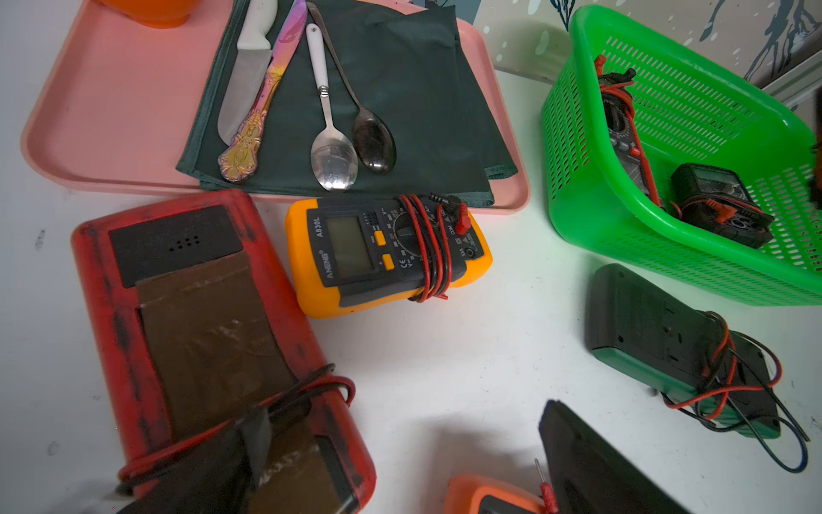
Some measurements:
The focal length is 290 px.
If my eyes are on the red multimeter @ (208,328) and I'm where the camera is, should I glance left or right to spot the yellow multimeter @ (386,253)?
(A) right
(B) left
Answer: A
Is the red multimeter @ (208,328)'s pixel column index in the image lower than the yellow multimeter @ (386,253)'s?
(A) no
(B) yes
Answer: B
